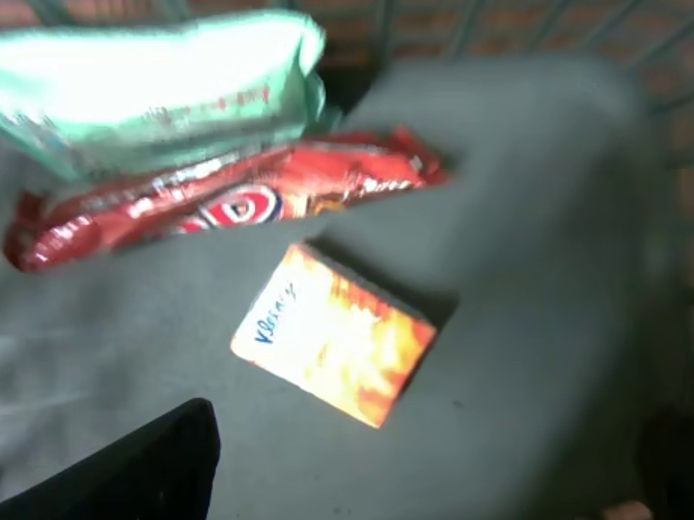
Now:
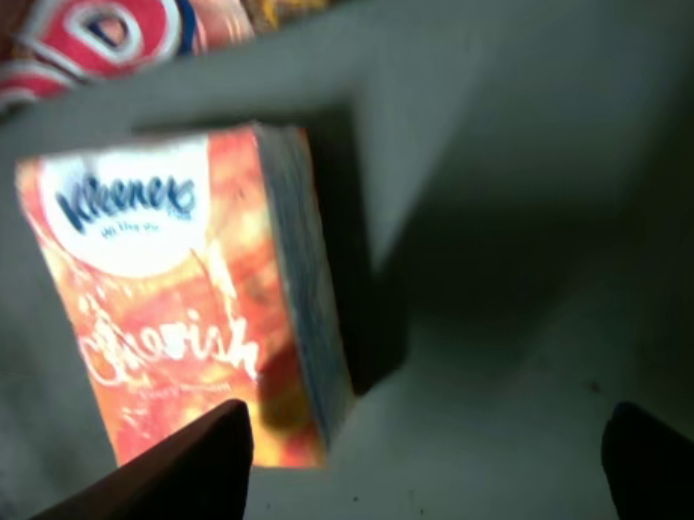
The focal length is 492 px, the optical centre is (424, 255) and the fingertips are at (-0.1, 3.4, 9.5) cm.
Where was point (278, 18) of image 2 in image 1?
[319, 212]
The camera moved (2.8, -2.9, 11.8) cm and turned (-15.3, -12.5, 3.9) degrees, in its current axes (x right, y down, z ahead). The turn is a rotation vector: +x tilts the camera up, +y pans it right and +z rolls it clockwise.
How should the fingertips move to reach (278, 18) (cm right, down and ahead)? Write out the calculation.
Match in image 1: (319, 212)
Lens distortion: small
Without the rotation = (319, 212) rotated by (15.3, 12.5, -3.9) degrees = (418, 79)
Disparity in x = 418 - 278 = 140 px
Pixels from centre = 418 - 424 = -6 px
Depth = (focal length * move right - pixels from centre * move ahead) / disparity = (492 * 2.8 - (-6) * 11.8) / 140 = (1377.6 - (-70.8)) / 140 = 1448.4 / 140 = 10.3 cm
Right of the camera = (x - centre x) * depth / focal length = (278 - 424) * 10.3 / 492 = -3.1 cm
Down from the camera = (y - centre y) * depth / focal length = (18 - 255) * 10.3 / 492 = -5.0 cm
Offset = (right, down, depth) - fingertips = (-3.1, -5.0, 10.3) - (-0.1, 3.4, 9.5) = (-3.0, -8.4, 0.8) cm
Would the fingertips close on that exact spot? no
